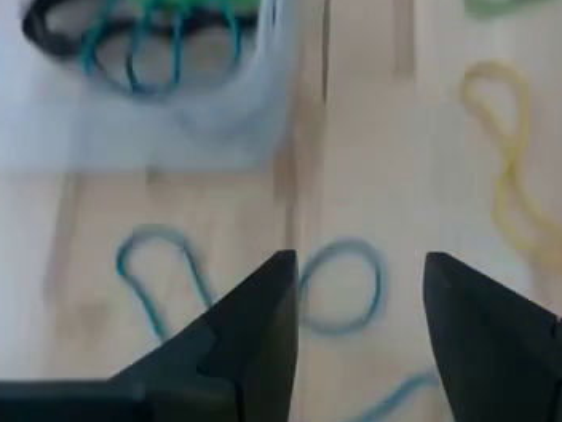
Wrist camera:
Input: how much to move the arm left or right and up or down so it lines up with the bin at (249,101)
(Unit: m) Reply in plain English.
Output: Move 0.044 m left and 0.006 m up to align with the bin at (249,101).
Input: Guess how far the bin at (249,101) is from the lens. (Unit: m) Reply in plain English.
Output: 0.259 m.
